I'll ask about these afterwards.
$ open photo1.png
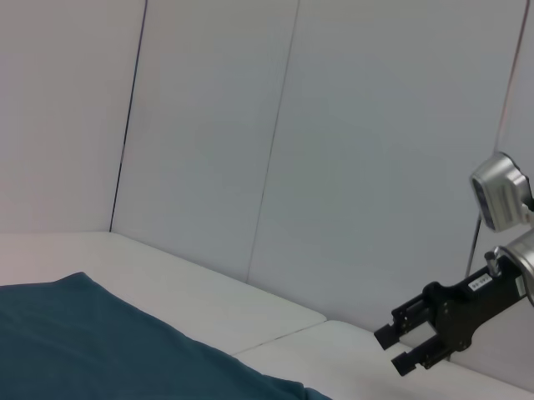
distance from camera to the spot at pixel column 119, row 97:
112.4 cm
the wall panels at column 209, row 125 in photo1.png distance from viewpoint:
103.6 cm
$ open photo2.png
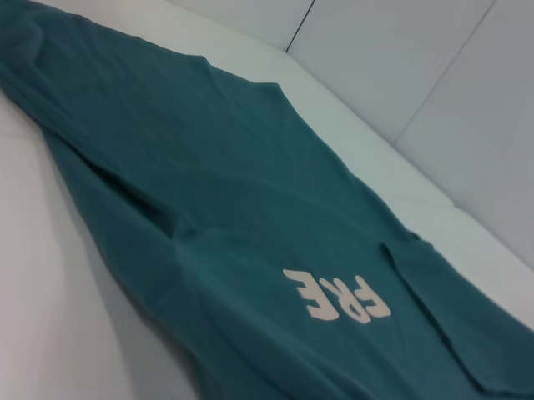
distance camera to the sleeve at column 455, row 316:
50.7 cm
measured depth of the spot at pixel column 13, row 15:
53.6 cm
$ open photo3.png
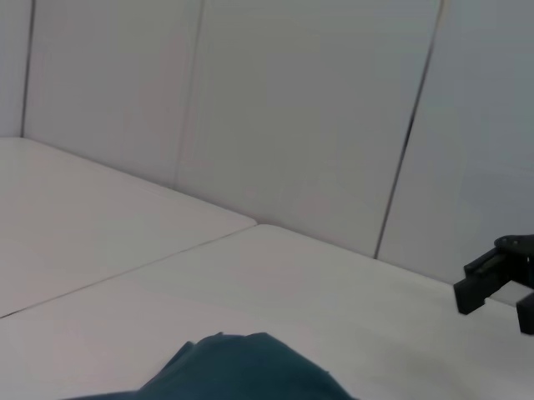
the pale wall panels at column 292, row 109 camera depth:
80.4 cm
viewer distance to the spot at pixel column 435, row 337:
54.8 cm
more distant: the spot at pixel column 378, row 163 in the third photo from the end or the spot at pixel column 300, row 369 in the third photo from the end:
The spot at pixel column 378, row 163 in the third photo from the end
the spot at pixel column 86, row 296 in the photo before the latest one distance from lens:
29.4 cm
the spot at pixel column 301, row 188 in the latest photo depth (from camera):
81.3 cm
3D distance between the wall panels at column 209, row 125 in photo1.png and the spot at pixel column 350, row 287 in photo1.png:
43.3 cm
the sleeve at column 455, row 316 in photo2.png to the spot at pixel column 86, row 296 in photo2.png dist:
36.6 cm
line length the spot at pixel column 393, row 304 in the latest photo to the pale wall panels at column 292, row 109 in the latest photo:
34.9 cm
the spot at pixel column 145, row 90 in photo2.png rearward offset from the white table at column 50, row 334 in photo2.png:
31.1 cm
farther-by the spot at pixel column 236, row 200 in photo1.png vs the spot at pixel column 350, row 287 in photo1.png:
13.9 cm
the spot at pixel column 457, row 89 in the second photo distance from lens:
95.3 cm
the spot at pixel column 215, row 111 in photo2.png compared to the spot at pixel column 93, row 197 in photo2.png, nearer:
The spot at pixel column 93, row 197 in photo2.png
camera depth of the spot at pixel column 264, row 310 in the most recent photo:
52.6 cm
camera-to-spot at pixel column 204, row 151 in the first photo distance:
104.3 cm
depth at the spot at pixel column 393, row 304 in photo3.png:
61.2 cm
